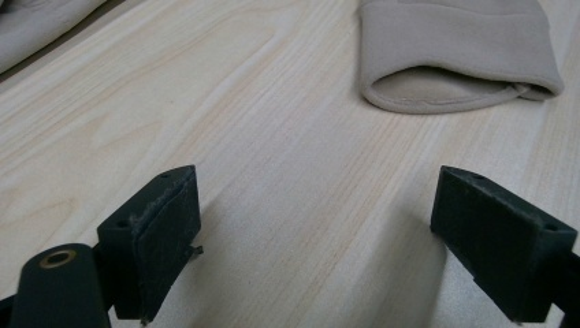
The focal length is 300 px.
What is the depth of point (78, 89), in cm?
13.4
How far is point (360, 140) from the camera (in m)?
0.122
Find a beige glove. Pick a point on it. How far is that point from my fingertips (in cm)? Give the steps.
Where the fingertips would meet: pixel (315, 183), depth ≈ 11.4 cm
Beige glove: pixel (457, 55), depth ≈ 13.4 cm
Ahead = object depth − fingertip depth = 13.4 − 11.4 = 2.0 cm
Right of the fingertips ≈ 6.7 cm
Down from the fingertips ≈ -5.7 cm
Distance = √(ahead² + right² + down²) = √(2.0² + 6.7² + (-5.7)²) = 9.0 cm
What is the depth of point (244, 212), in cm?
10.8
